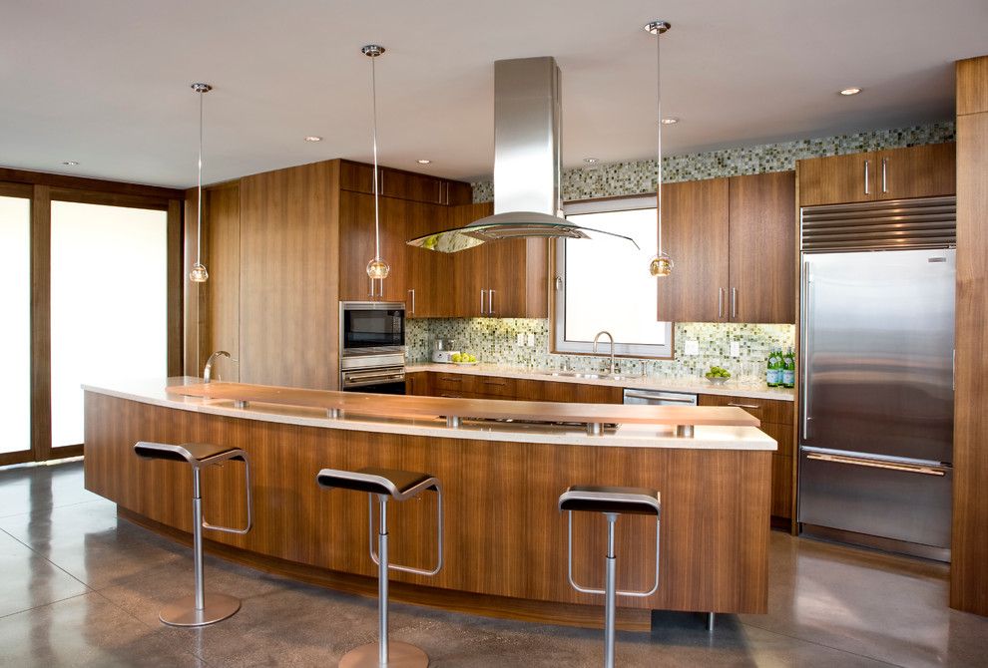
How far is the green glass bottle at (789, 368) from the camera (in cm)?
504.7
